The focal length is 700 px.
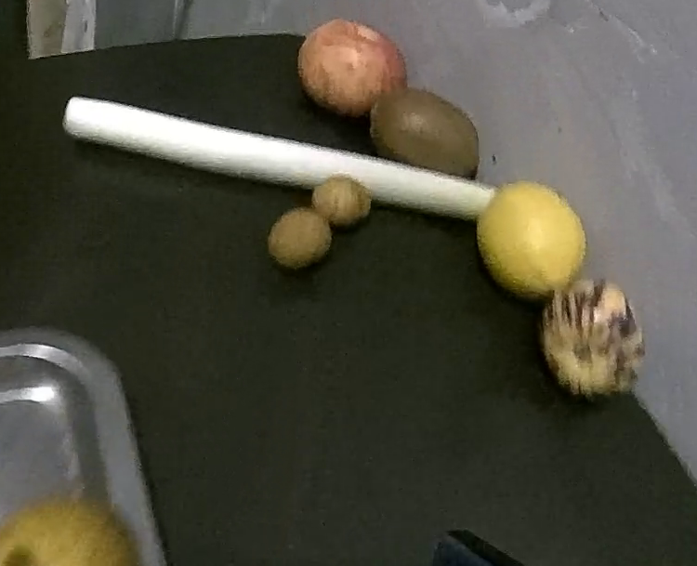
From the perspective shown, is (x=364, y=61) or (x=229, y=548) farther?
(x=364, y=61)

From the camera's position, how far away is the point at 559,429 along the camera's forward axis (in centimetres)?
30.8

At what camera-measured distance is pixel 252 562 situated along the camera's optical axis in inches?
8.86

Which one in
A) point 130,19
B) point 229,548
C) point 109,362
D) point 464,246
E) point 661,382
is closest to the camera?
point 229,548

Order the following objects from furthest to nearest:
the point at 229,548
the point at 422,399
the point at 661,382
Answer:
the point at 661,382, the point at 422,399, the point at 229,548

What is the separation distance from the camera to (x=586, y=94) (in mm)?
334

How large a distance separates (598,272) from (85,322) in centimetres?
25.9

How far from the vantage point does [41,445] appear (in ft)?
0.75

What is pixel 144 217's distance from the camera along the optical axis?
1.067 feet

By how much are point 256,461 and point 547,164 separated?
0.748 ft

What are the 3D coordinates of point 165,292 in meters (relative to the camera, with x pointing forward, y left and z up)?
(0.297, 0.080, -0.004)

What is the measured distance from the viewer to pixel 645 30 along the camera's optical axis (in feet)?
0.96

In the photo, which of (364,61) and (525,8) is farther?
(364,61)

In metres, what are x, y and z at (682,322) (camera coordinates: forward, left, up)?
(0.315, -0.168, -0.015)

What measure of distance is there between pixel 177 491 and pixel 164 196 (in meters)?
0.16

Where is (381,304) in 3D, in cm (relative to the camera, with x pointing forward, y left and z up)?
(32.9, -1.6, -1.0)

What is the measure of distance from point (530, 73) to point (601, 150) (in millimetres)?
60

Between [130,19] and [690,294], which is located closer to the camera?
[690,294]

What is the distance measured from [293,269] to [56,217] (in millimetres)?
117

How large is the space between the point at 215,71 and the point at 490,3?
0.604 ft

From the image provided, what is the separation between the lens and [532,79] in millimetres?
362

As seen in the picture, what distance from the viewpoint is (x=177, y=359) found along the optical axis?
275 millimetres

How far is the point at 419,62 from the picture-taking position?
0.43 m
